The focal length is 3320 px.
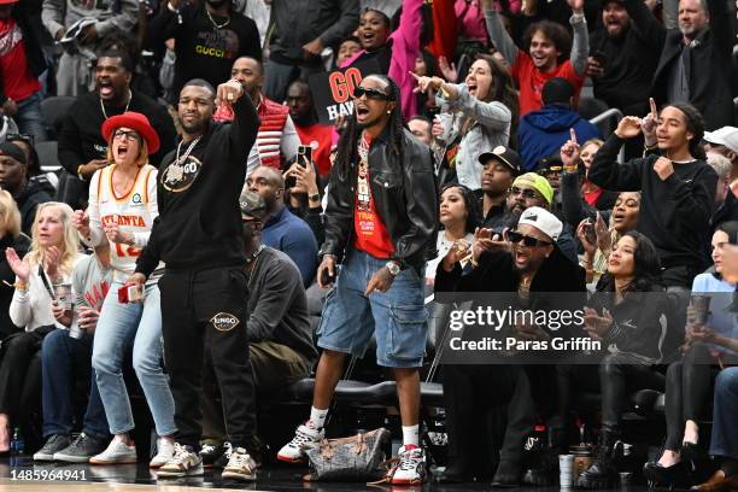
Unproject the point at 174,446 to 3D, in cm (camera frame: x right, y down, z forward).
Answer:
(-113, 116, 1922)

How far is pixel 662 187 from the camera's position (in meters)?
19.6

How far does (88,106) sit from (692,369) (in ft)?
29.8

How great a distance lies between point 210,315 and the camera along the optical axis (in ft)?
59.9

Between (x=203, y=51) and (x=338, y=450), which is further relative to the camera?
(x=203, y=51)

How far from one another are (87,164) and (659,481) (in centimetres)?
875

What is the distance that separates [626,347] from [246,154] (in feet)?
7.82

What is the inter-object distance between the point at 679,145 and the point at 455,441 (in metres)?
2.70

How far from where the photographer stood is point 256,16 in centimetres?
3128

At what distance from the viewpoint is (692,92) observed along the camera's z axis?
24328 millimetres

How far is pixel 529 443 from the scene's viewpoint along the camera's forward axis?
1806cm

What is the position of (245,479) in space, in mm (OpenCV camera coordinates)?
(-673, 1270, 18078)

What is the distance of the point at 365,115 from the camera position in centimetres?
1839

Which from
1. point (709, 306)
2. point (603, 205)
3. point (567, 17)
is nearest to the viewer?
point (709, 306)

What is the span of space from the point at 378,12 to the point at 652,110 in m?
6.90

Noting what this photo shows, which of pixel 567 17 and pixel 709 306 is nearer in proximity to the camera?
pixel 709 306

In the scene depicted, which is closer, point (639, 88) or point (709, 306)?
point (709, 306)

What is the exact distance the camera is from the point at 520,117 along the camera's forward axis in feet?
82.8

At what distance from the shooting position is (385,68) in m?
26.5

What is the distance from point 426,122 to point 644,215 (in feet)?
15.6

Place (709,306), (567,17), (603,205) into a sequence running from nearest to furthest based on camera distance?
(709,306)
(603,205)
(567,17)

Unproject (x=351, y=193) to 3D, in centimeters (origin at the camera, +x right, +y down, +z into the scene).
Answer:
(-10, -29, 1866)

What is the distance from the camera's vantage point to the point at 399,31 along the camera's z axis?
26422mm
